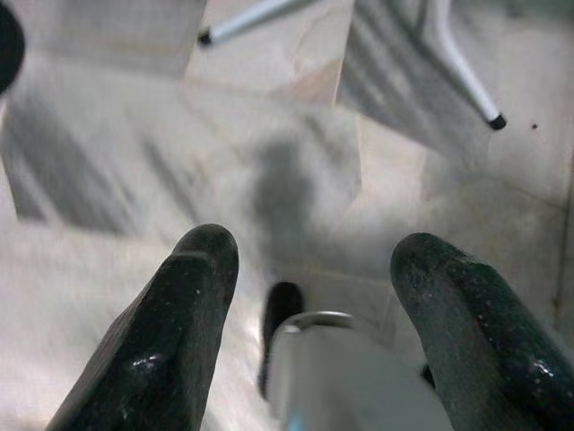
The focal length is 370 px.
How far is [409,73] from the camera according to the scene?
72.5cm

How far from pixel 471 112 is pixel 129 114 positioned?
2.163ft

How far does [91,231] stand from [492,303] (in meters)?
0.697

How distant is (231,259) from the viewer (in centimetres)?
9.7

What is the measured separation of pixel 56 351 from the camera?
61.2 cm

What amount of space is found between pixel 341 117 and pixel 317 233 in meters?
0.226

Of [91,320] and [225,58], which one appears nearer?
[91,320]

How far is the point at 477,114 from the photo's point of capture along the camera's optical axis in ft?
2.397

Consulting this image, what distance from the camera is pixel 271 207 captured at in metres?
0.666

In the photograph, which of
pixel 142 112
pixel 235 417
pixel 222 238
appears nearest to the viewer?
pixel 222 238

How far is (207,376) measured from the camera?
7.4 centimetres

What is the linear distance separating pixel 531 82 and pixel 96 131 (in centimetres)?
88.1

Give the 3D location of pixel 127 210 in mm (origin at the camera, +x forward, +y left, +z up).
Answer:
(652, 291, 5)

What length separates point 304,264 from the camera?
654mm

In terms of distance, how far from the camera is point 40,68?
68.3 centimetres

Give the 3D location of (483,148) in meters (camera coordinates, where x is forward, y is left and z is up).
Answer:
(0.719, -0.377, 0.127)

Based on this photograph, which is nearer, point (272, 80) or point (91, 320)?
point (91, 320)
